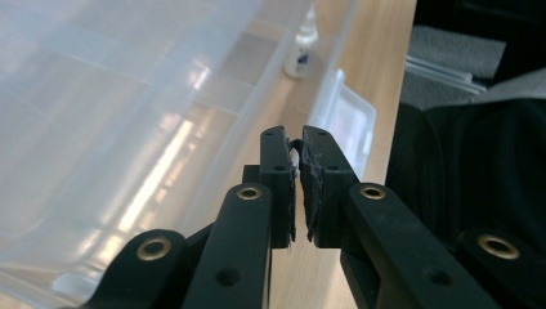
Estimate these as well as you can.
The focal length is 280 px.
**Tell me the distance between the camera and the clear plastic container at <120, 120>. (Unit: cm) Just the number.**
28.6

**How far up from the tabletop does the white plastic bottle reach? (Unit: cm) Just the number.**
6.7

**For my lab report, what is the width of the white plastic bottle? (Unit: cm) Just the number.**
2.1

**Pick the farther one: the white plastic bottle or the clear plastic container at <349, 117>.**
white plastic bottle

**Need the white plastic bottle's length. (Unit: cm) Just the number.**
6.4

